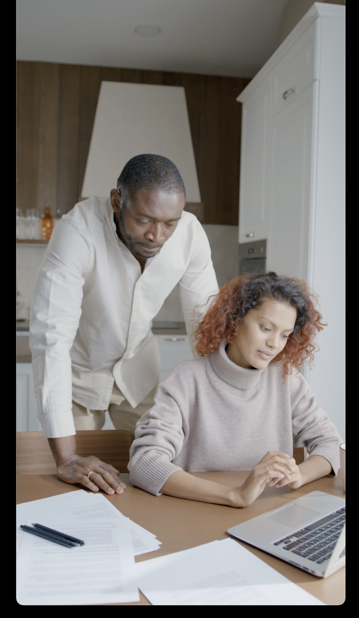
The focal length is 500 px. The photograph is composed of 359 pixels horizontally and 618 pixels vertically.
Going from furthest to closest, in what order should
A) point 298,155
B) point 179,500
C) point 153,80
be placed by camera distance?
point 153,80
point 298,155
point 179,500

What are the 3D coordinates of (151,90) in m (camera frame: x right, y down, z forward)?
(-0.09, -0.72, 1.65)

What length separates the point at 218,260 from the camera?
250 centimetres

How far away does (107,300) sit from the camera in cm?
116

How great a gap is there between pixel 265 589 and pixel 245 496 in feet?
0.66

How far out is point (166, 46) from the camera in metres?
2.06

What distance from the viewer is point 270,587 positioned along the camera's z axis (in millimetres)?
582

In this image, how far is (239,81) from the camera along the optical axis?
224 cm

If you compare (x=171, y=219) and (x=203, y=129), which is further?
(x=203, y=129)

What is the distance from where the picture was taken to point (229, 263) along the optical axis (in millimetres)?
2457

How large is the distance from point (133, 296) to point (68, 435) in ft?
1.16

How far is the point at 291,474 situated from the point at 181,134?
3.95 ft

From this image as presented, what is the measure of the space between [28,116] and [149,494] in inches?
91.5

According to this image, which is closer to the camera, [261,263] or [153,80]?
[261,263]

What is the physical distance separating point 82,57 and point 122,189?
1489 mm

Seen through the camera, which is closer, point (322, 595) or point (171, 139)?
point (322, 595)

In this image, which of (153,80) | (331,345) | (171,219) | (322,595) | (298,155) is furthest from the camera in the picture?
(153,80)

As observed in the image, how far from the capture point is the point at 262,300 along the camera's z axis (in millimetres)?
1044

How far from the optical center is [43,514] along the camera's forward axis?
0.75 meters

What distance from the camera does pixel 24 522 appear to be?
2.36 feet

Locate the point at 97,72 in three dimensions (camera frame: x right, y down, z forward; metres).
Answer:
(-0.42, -1.22, 2.60)

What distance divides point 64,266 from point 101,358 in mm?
295

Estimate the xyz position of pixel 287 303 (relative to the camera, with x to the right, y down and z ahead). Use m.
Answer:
(0.22, -0.01, 1.04)
